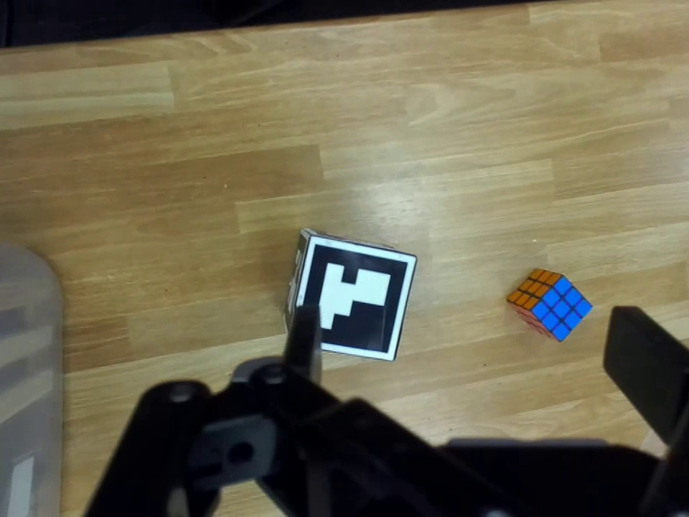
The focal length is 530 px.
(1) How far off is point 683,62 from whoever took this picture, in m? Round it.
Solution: 0.33 metres
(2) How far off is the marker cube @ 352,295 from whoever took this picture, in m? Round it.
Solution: 0.25 metres
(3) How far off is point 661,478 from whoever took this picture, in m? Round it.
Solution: 0.07 metres
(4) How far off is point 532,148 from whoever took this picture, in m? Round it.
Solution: 0.32 metres
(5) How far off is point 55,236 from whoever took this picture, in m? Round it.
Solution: 0.29 metres
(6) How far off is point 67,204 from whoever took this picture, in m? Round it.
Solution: 0.29 metres
